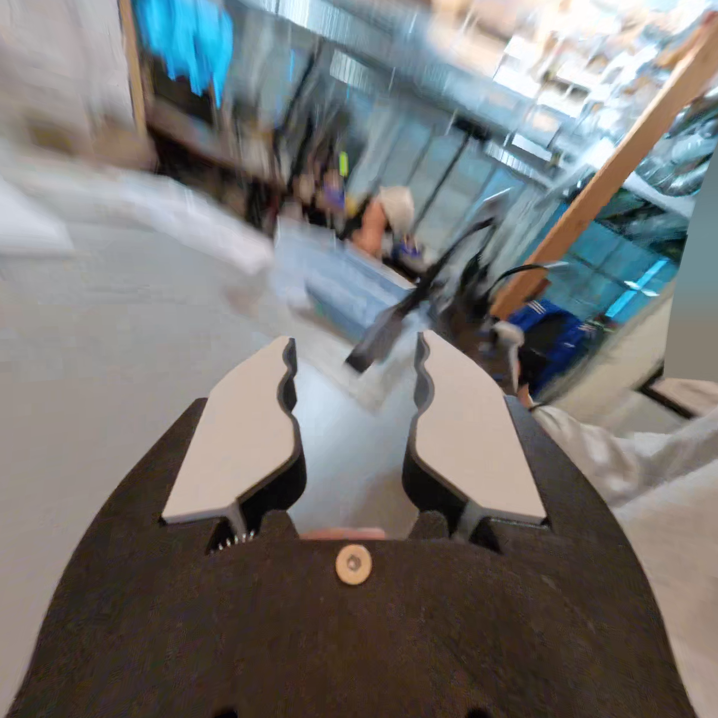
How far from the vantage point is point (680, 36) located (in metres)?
2.025

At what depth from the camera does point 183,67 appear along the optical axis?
3598 mm

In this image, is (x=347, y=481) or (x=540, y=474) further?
(x=347, y=481)

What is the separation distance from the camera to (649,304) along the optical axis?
10.288 ft

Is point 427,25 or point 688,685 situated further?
point 427,25

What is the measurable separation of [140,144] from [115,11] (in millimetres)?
106

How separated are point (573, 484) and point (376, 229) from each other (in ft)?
6.126

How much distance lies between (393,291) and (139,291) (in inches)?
16.57

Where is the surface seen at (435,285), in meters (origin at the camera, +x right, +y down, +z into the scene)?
(0.068, -0.065, 0.268)

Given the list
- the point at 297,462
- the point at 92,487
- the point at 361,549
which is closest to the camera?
the point at 361,549

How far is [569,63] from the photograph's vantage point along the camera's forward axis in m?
3.413

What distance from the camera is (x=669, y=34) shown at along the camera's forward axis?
1.877 m

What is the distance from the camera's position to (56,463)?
16.8cm

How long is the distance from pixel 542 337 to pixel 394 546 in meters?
2.573

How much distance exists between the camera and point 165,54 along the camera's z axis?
345.8 centimetres

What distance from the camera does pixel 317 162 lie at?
134.5cm

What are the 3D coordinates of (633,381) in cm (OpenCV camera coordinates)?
(252.9, 20.5, 277.7)
